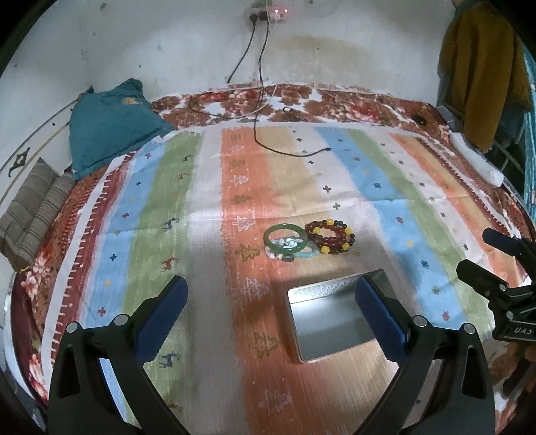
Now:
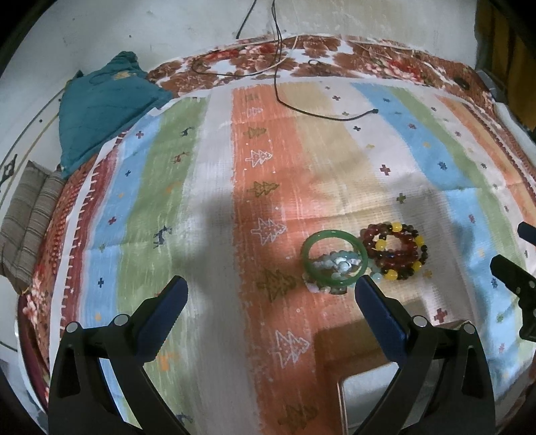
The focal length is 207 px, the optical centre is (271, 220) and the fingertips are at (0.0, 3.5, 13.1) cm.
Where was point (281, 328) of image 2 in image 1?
[250, 276]
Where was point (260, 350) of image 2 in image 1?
[236, 290]
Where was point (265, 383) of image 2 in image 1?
[239, 312]
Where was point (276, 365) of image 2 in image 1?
[246, 299]
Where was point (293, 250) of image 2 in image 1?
[259, 234]
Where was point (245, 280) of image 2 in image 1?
[228, 249]
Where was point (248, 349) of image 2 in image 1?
[227, 290]
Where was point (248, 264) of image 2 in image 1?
[230, 240]
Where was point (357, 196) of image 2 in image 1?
[304, 205]
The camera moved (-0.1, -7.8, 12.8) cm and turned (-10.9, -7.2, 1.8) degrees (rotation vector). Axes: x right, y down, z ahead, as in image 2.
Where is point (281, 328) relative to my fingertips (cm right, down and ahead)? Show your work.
In image 1: (250, 276)
Lens distortion: too large to triangulate
Depth ≈ 18.3 cm
Right of the camera ≈ 0.9 cm
Down from the camera ≈ 10.6 cm
Offset = (right, down, depth) − fingertips = (0.9, 10.6, 18.3) − (0.0, 3.5, 13.1) = (0.9, 7.1, 5.2) cm
Between the fingers? no
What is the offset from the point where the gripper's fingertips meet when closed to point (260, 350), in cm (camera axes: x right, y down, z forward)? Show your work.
In image 1: (236, 290)
Lens distortion: too large to triangulate
Depth ≈ 17.2 cm
Right of the camera ≈ -1.0 cm
Down from the camera ≈ 12.6 cm
Offset = (right, down, depth) − fingertips = (-1.0, 12.6, 17.2) − (0.0, 3.5, 13.1) = (-1.0, 9.1, 4.1) cm
Between the fingers? no
